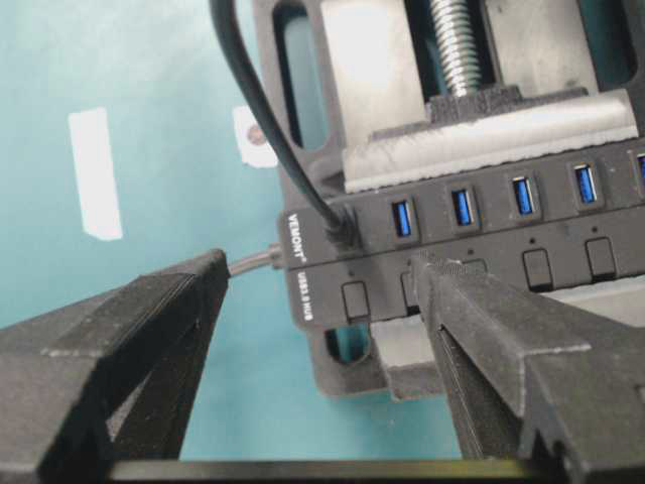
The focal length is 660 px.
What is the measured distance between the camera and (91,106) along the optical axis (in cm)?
30.9

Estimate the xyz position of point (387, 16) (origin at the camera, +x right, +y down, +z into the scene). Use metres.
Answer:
(0.028, -0.094, 0.263)

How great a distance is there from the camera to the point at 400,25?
26.2 centimetres

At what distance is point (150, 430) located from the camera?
0.399 ft

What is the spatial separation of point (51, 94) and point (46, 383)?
267 millimetres

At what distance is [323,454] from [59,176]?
175 mm

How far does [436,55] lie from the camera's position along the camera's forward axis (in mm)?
285

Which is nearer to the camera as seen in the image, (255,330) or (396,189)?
(396,189)

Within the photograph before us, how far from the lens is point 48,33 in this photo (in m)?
0.316

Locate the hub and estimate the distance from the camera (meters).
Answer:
(484, 227), 0.223 meters

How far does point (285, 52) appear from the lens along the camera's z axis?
29.7 cm

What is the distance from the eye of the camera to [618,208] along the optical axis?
21.8 cm

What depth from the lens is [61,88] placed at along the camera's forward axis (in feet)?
1.023

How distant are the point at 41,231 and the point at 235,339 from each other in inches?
4.18

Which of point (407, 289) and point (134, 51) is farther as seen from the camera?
point (134, 51)

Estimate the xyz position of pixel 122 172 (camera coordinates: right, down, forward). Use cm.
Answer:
(-9.1, -3.6, 30.3)

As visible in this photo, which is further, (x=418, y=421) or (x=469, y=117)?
(x=418, y=421)

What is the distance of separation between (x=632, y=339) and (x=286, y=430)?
20.7 cm
